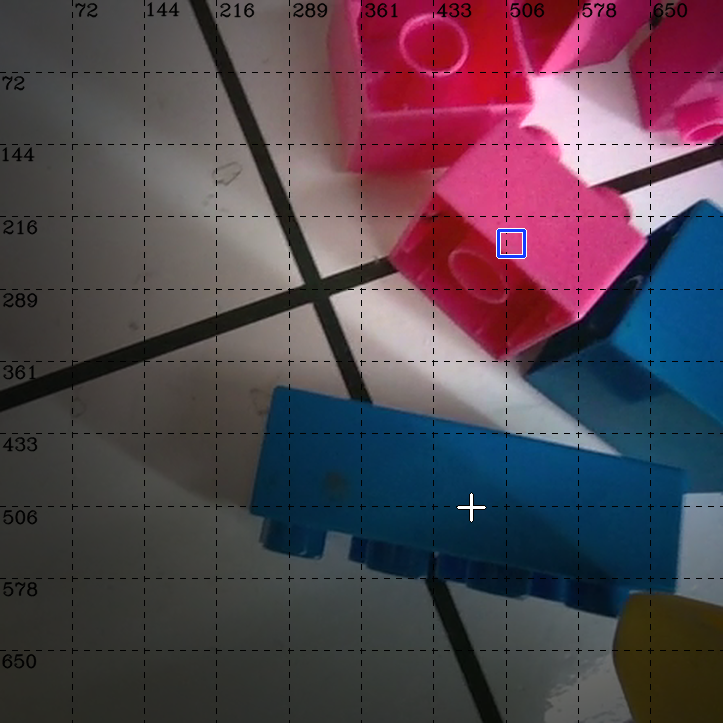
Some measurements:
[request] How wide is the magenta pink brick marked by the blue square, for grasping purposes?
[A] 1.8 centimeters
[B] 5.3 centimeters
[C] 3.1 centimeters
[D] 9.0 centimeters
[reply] [C] 3.1 centimeters
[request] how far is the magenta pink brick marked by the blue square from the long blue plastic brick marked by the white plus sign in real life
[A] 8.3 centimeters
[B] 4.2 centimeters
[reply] [B] 4.2 centimeters
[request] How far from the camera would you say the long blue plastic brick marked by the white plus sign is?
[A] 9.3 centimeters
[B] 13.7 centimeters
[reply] [A] 9.3 centimeters
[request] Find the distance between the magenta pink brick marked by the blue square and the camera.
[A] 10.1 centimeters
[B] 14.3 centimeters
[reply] [A] 10.1 centimeters
